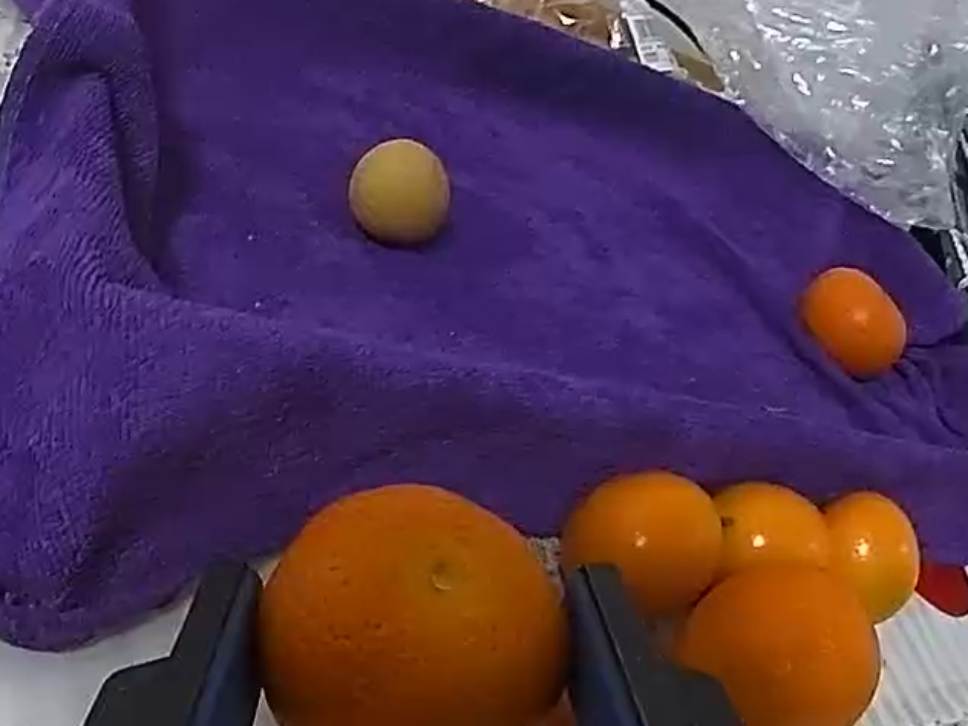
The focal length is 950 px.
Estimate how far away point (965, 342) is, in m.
0.336
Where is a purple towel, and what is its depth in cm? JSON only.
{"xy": [167, 345], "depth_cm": 14.6}
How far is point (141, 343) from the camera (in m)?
0.144
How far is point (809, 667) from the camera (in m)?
0.154
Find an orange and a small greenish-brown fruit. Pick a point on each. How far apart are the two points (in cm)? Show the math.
Orange: at (414, 642), depth ≈ 10.1 cm
Small greenish-brown fruit: at (397, 187), depth ≈ 23.9 cm
Gap across the image ≈ 7.3 cm
Depth gap = 23.9 - 10.1 = 13.8 cm
Total distance = √(gap across the image² + depth gap²) = √(7.3² + 13.8²) = 15.6 cm
